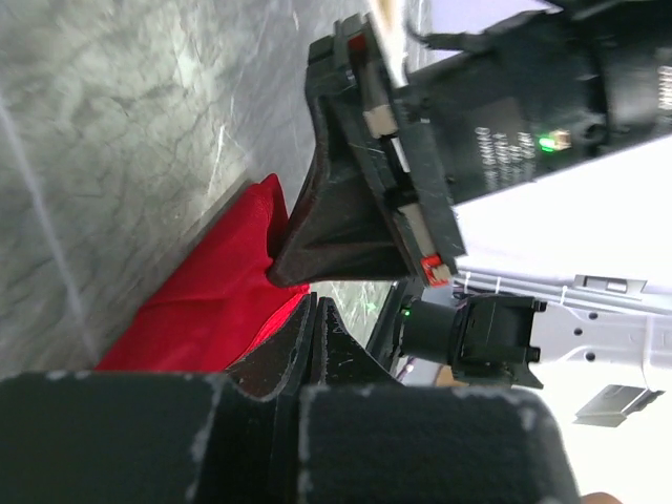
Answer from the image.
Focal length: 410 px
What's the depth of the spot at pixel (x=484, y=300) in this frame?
Its depth is about 400 mm.
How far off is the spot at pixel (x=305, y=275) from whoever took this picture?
Roughly 215 mm from the viewpoint.
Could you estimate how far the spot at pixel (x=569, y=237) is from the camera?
About 643 mm.
